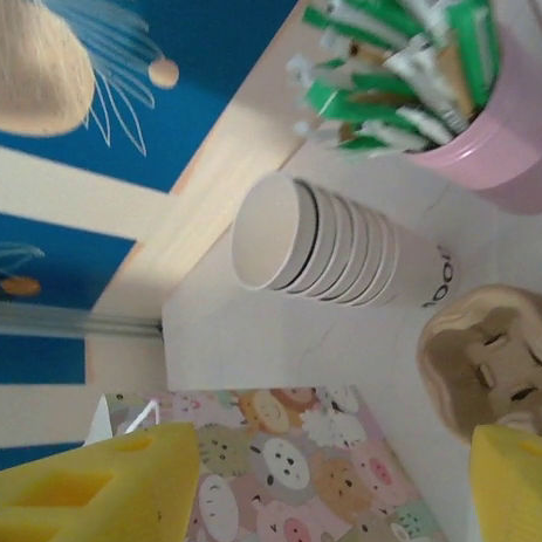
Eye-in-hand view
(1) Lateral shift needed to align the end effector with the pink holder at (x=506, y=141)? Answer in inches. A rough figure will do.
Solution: 4 in right
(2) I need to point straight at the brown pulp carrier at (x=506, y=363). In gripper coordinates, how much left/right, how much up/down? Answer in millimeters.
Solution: 134 mm right, 143 mm down
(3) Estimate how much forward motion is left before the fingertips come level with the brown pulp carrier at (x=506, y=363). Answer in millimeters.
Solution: ~219 mm
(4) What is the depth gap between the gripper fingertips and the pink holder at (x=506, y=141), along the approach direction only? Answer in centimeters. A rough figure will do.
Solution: ~24 cm
